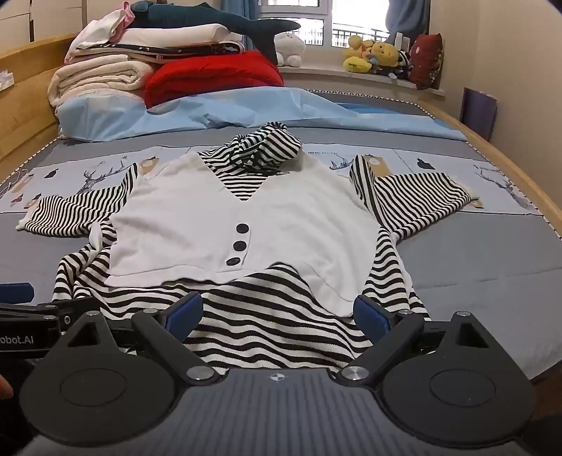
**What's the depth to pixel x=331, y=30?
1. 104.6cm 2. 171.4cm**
2

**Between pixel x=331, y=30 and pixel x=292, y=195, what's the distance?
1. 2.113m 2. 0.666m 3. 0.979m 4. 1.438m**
1

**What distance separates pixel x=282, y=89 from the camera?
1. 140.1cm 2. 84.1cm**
2

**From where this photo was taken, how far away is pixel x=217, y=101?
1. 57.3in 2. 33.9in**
2

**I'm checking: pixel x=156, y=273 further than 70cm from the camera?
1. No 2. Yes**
1

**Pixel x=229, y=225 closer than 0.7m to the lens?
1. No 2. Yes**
2

